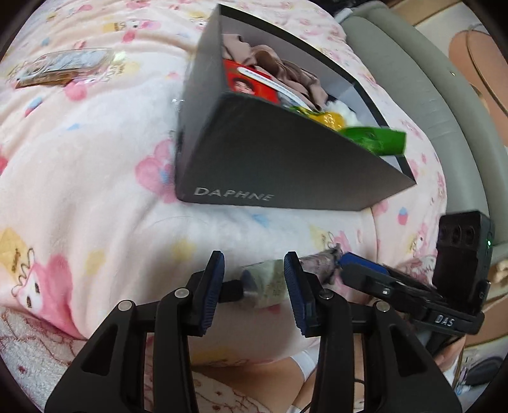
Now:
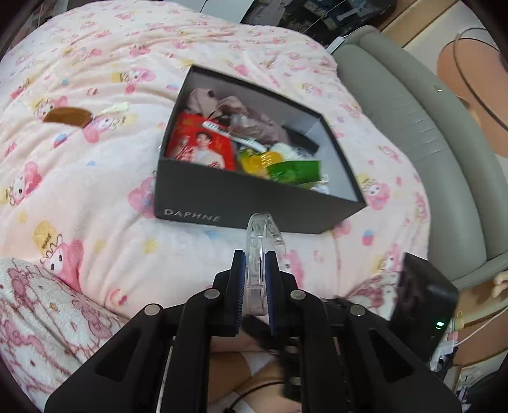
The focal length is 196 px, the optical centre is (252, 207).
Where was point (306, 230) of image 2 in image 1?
[353, 208]
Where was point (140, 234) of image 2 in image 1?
[161, 232]
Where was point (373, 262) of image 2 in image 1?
[406, 242]
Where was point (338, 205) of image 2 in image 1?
[398, 182]
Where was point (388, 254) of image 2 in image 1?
[418, 234]
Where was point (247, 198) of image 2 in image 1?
[326, 170]
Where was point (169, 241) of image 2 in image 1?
[208, 238]
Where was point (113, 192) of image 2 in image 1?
[110, 167]
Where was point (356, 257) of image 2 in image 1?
[393, 236]
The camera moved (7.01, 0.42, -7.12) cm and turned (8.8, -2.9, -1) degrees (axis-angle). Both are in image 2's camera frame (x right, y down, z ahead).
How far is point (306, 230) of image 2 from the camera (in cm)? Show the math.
Same point in image 1: (353, 208)
Lens distortion: too large to triangulate
Depth by eye: about 31.9 cm
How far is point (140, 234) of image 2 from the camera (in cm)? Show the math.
Same point in image 1: (161, 232)
Lens distortion: too large to triangulate
Depth by eye: about 19.3 cm
